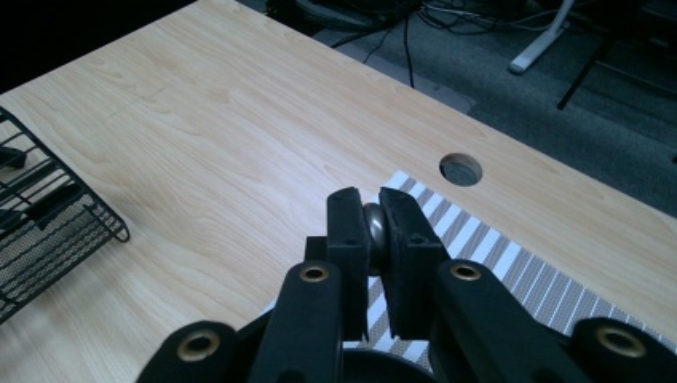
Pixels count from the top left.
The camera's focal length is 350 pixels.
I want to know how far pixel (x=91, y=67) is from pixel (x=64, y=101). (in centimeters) Roughly 7.3 cm
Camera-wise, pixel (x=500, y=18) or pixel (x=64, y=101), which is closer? Pixel (x=64, y=101)
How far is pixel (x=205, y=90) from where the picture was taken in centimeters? Roughly 47.9 cm
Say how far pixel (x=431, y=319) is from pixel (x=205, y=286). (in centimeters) Roughly 29.0 cm
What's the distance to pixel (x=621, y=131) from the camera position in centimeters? Roughly 134.0 cm
